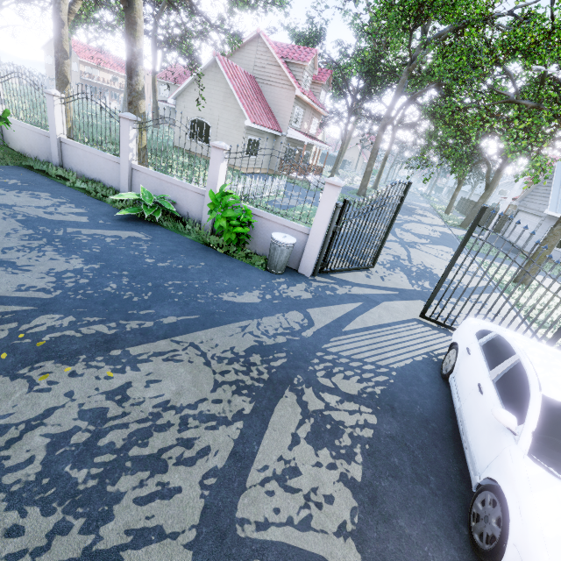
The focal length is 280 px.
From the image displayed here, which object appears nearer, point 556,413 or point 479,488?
point 479,488

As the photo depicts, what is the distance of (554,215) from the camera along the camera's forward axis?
18.7 metres

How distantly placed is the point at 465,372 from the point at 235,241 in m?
5.54

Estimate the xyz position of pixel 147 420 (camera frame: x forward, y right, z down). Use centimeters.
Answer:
(313, -148, 156)

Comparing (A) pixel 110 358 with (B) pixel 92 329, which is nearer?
(A) pixel 110 358

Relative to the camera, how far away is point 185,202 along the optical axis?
8625 millimetres

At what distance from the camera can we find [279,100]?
22.3 m

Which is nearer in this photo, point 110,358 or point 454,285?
point 110,358

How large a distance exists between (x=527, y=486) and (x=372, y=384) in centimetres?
213

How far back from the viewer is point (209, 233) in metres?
8.29

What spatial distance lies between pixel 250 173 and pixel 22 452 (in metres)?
20.6

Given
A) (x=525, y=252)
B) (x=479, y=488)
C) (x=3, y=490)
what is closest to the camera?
(x=3, y=490)

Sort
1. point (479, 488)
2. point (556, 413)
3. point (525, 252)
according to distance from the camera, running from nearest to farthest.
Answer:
point (479, 488) < point (556, 413) < point (525, 252)

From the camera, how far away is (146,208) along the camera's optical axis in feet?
25.7

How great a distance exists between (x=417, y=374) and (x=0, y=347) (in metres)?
6.24

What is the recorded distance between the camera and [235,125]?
63.3ft

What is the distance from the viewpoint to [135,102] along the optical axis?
923 cm

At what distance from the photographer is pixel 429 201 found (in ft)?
172

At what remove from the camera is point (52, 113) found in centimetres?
939

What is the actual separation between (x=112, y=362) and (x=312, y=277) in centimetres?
523

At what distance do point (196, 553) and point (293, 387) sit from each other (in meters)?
2.10

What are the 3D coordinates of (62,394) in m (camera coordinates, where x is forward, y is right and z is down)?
(3.14, -2.44, 1.28)

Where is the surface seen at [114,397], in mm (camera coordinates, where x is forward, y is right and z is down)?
(3264, -1933, 1362)
